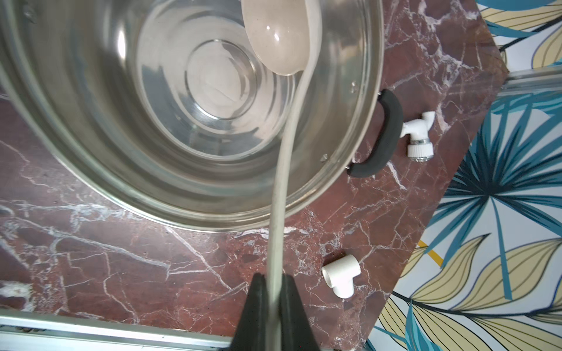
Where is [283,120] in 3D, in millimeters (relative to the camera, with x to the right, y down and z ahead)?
(10, -68, 278)

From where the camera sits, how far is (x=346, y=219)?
1.213ft

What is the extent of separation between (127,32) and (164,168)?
0.442ft

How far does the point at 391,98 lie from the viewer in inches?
7.61

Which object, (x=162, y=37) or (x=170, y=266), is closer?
(x=162, y=37)

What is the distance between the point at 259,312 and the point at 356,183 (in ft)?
1.077

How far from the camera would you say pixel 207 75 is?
240mm

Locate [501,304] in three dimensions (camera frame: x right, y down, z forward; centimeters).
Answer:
(42.5, 23.3, 37.1)

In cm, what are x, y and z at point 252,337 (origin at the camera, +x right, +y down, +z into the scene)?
(-0.7, 4.7, 6.1)

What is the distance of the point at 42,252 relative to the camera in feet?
0.717

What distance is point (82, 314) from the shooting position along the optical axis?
246 millimetres

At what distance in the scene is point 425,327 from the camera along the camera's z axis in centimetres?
45.0

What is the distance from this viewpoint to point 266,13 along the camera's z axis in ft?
0.577

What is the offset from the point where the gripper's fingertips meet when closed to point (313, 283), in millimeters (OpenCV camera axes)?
(71, 146, 279)

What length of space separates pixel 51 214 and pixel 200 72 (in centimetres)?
22.0

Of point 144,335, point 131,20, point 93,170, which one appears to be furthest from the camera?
point 144,335

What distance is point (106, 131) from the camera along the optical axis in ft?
0.503

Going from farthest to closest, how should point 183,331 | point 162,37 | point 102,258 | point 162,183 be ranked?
point 183,331 → point 102,258 → point 162,37 → point 162,183

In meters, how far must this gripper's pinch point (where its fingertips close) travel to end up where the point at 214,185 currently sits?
0.133

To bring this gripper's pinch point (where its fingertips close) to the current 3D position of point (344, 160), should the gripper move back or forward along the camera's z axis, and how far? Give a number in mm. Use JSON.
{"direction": "forward", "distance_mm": 96}

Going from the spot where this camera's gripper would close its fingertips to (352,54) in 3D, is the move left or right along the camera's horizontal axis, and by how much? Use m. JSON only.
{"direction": "right", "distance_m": 0.075}

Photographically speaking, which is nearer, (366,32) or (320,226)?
(366,32)

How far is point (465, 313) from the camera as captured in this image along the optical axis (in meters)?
0.406

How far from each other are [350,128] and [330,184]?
0.185 ft

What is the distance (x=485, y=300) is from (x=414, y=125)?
35.8 centimetres

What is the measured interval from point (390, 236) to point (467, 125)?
11.37 inches

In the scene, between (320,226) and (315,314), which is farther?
(315,314)
